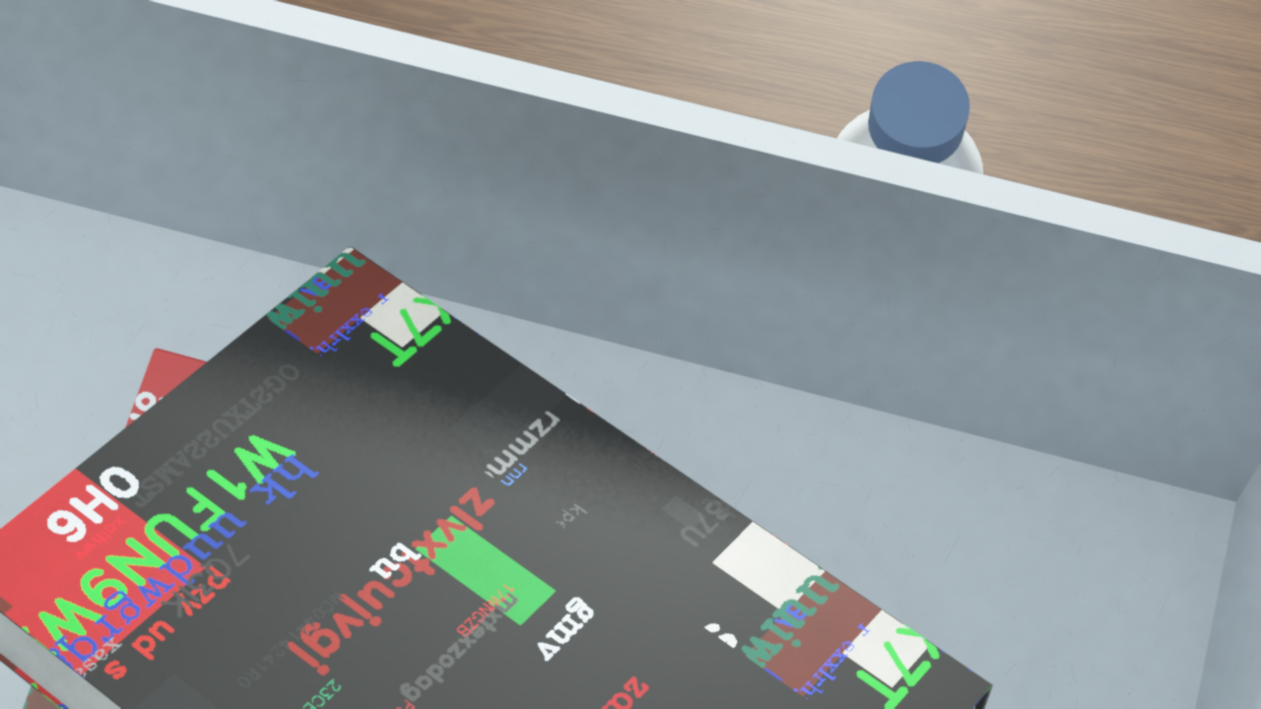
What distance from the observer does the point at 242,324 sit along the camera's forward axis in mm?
937

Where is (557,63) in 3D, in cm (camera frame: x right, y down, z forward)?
(-5.5, -21.7, 197.5)

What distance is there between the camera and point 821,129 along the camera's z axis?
1.954 m

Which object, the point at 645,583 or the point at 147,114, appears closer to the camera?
the point at 645,583

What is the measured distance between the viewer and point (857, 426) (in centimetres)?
92.3

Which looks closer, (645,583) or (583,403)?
(645,583)

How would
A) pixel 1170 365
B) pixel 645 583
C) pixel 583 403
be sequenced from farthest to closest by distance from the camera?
1. pixel 583 403
2. pixel 1170 365
3. pixel 645 583

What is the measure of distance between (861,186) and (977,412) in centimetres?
15.0

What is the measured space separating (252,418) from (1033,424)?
27.7 cm

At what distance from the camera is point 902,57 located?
6.492 ft

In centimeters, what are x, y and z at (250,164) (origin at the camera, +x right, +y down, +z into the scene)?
(-12.6, -6.3, 88.3)

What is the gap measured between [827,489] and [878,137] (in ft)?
0.497

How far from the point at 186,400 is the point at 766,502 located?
0.736 ft

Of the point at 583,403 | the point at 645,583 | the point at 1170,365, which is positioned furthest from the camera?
the point at 583,403

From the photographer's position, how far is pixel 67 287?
942 millimetres

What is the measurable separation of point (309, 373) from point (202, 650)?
101 millimetres

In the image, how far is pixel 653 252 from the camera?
85.9cm

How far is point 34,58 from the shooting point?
2.803ft

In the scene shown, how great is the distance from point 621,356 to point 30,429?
20.7 cm

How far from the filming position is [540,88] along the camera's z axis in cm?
78.5

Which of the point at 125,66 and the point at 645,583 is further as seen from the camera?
the point at 125,66

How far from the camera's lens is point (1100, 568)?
903 mm

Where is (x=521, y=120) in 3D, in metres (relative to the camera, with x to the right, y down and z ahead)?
(-0.033, -0.071, 0.801)
